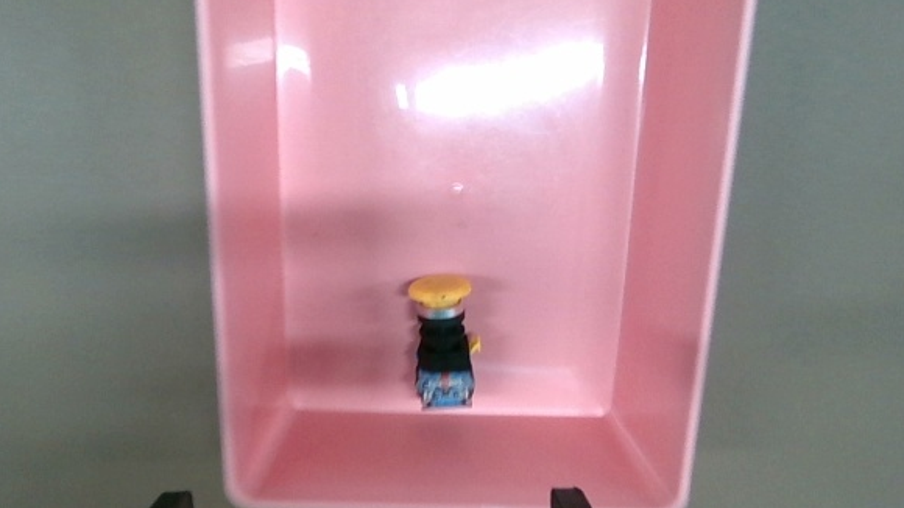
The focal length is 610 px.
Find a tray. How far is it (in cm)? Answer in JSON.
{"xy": [247, 293], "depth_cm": 32.9}
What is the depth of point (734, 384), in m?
0.400
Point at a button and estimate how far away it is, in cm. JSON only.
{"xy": [443, 343], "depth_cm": 36.8}
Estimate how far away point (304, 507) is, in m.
0.316
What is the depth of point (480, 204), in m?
0.376
